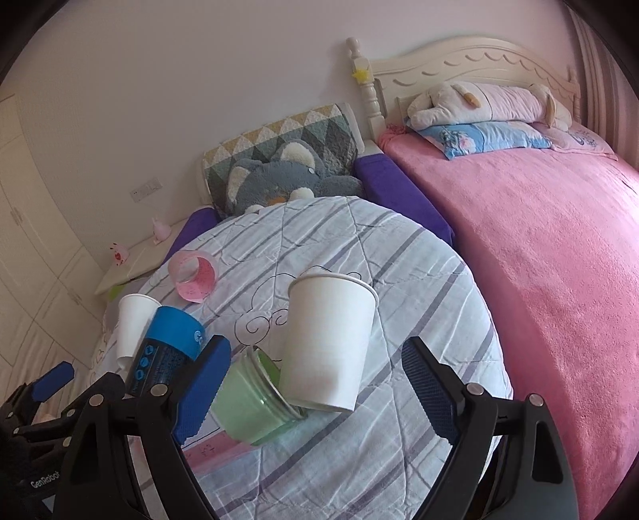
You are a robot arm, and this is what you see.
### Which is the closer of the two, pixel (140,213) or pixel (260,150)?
pixel (260,150)

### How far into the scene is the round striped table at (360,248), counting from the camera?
roughly 28.3 centimetres

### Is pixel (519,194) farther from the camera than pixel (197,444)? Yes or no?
yes

